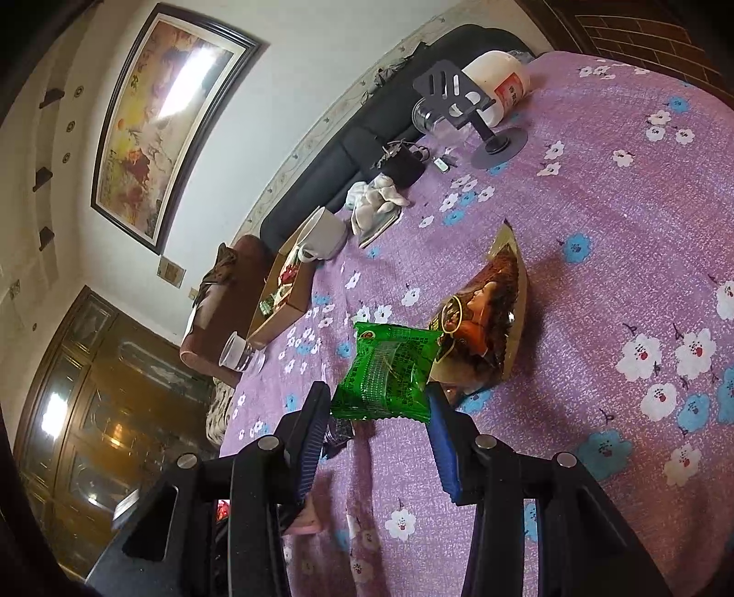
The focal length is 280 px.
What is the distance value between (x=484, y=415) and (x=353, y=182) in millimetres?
1390

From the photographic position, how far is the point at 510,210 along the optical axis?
0.686ft

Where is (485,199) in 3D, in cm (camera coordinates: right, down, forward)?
(10.8, -11.5, 24.6)

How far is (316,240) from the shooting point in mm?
460

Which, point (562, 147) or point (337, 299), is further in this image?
point (337, 299)

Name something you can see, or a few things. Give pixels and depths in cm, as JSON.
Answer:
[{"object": "green foil snack packet", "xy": [388, 374], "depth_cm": 12.7}]

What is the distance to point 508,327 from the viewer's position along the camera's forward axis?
13.8 centimetres

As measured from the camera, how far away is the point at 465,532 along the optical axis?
0.381 ft

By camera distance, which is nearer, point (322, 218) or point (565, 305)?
point (565, 305)

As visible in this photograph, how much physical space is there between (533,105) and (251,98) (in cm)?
160.9

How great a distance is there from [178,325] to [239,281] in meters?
1.924

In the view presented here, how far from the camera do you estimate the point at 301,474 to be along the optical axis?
0.067m

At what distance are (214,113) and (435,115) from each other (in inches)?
64.22

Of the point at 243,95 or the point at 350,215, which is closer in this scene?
the point at 350,215

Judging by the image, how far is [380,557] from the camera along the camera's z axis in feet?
0.456

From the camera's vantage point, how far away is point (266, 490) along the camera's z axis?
0.054m

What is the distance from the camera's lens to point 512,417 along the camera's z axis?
0.448 feet

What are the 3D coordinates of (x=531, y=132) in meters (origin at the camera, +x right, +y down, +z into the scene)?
(0.176, -0.206, 0.231)
